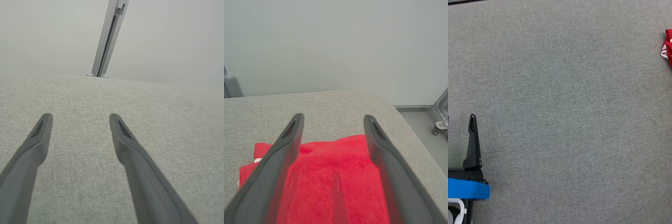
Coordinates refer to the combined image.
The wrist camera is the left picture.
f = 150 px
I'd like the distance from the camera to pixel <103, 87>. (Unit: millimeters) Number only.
288
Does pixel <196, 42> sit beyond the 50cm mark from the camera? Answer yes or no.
yes
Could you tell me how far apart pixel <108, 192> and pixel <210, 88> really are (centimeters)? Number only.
48.2
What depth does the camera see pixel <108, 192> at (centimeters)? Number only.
13.0
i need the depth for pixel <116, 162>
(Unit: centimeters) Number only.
15.6
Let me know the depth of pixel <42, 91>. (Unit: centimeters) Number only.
22.0
